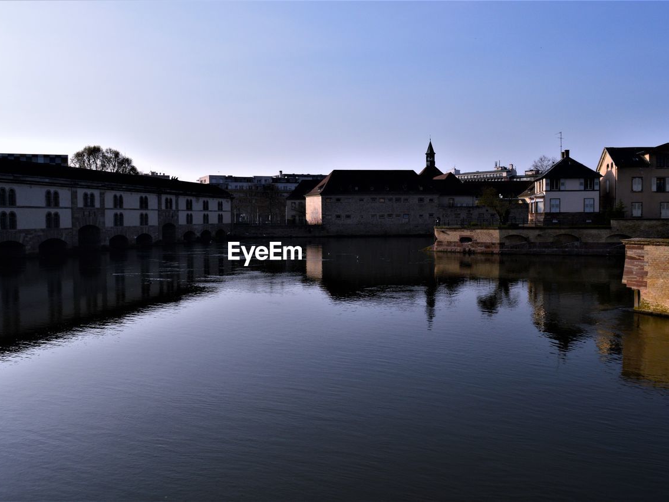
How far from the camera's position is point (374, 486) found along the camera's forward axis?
9195 millimetres

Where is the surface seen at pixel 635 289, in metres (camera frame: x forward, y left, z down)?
(23.83, -12.63, 1.63)

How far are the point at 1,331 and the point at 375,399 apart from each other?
1517 centimetres

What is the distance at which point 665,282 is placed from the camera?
22.3m

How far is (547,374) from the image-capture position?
15.1m

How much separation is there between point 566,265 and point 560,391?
32.5 metres

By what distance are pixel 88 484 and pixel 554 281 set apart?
30773mm

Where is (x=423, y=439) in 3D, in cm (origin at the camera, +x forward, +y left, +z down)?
(1092, -172, 366)

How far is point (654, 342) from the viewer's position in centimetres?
1845

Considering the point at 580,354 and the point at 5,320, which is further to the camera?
the point at 5,320

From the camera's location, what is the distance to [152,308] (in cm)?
2558

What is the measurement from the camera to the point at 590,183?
5916 cm

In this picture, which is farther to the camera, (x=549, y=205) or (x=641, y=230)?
(x=549, y=205)

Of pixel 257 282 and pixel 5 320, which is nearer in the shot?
pixel 5 320

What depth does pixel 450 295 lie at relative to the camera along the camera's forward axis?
2905 cm

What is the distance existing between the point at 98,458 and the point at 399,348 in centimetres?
995

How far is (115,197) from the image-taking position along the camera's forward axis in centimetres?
6350

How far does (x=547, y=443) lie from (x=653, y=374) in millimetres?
6303

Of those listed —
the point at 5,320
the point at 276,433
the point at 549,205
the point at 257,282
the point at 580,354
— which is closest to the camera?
the point at 276,433

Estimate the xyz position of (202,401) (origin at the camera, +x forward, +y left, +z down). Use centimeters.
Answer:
(1307, 309, 352)

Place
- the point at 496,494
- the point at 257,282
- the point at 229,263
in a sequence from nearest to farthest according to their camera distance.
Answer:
the point at 496,494 → the point at 257,282 → the point at 229,263

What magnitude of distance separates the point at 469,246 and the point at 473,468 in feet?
156

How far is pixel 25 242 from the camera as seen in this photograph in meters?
50.3
